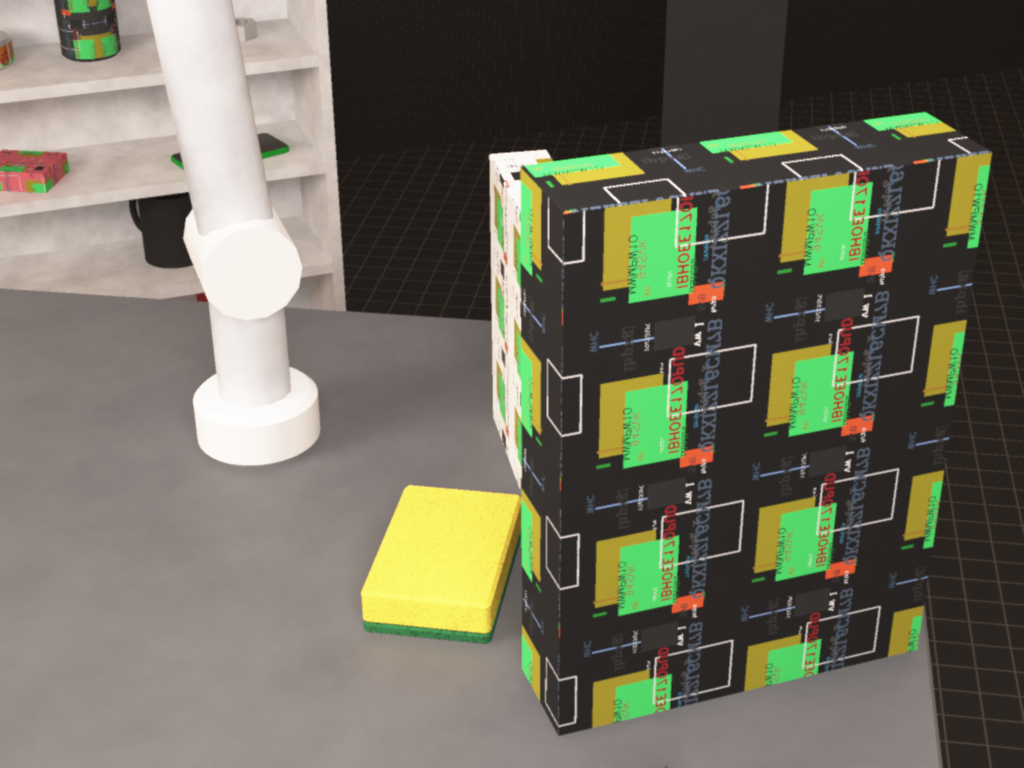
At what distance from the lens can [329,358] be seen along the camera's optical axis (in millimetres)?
1090

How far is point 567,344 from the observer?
0.654 m

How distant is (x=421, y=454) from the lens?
981mm

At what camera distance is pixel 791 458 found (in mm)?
723

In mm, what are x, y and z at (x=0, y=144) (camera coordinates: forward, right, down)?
(2112, -680, -318)

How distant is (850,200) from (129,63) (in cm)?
150.5

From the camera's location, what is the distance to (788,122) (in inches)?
138.16

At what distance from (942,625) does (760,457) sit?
52.47 inches

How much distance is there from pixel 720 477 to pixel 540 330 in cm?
11.0

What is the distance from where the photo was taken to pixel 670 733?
760 mm

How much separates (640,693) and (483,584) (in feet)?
0.349

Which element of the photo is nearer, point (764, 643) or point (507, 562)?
point (764, 643)

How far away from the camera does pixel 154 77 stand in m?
1.964

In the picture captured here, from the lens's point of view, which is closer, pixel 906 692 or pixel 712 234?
pixel 712 234

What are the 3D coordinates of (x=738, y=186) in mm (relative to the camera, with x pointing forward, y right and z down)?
(647, 92, -80)

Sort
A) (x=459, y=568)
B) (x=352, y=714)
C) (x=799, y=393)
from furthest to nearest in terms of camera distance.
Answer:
(x=459, y=568) → (x=352, y=714) → (x=799, y=393)

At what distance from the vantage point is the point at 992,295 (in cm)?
275.2

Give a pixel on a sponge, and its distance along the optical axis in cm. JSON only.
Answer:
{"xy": [444, 565], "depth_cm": 83.5}
